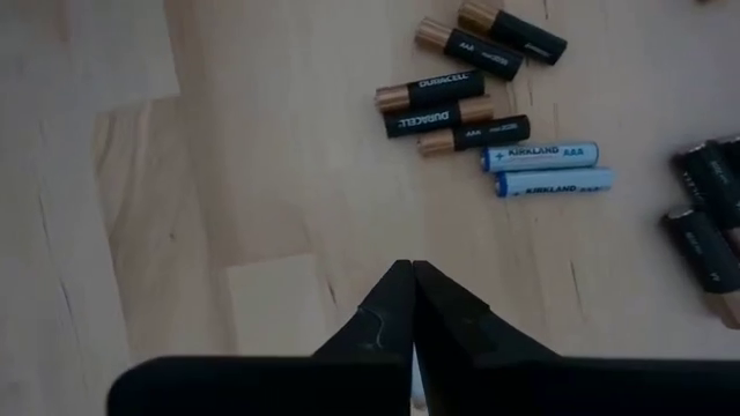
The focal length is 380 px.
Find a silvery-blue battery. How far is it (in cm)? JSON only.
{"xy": [567, 155], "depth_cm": 14.4}
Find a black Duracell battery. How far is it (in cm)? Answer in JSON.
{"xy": [497, 59], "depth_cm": 14.5}
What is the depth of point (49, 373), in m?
0.174
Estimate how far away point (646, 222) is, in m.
0.151
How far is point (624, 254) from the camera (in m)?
0.152
